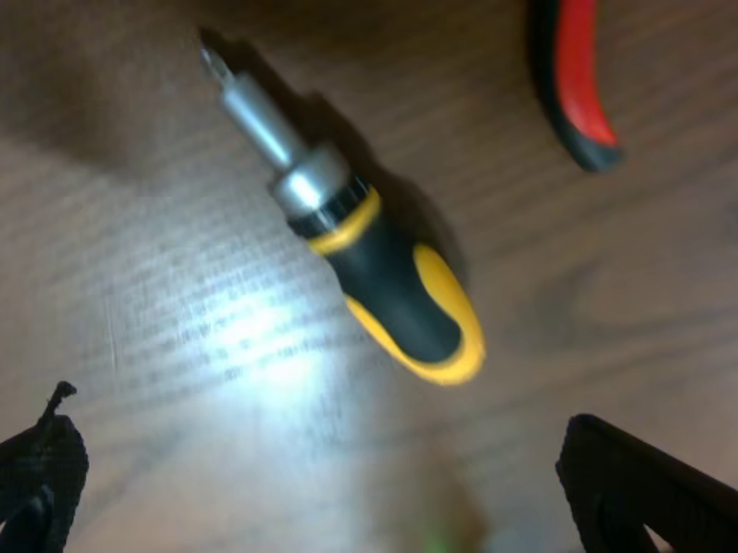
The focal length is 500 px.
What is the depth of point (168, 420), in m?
0.18
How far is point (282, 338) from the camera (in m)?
0.17
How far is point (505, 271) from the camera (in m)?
0.17
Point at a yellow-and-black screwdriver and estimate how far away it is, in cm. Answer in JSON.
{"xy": [409, 306], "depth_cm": 13.8}
